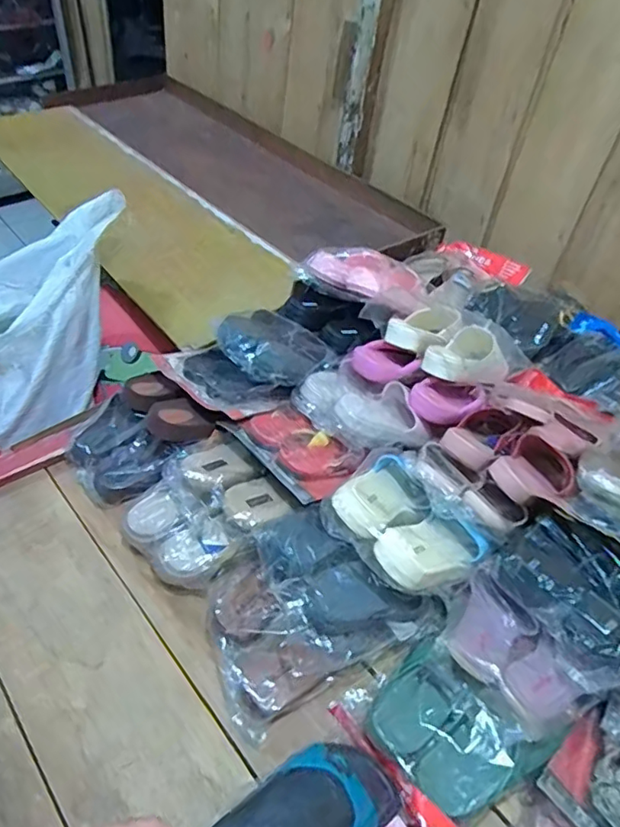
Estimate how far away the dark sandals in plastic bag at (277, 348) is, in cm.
99.4
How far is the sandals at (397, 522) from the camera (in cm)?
74.3
